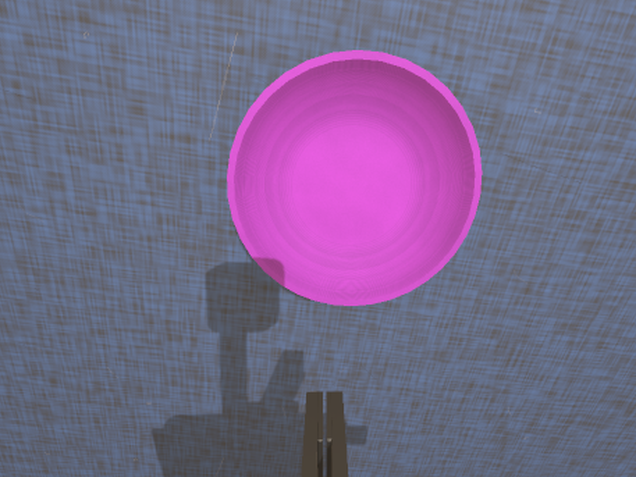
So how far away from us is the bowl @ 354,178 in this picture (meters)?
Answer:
The bowl @ 354,178 sits about 0.155 meters away.
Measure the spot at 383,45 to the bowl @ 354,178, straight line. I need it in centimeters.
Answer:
It comes to 5.9 centimeters.
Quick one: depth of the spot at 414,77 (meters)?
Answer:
0.123 meters.
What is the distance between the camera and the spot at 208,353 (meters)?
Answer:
The camera is 0.197 meters from the spot at 208,353.
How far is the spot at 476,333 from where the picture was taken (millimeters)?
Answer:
187 millimeters.
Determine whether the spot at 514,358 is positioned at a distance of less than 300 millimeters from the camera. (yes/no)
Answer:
yes
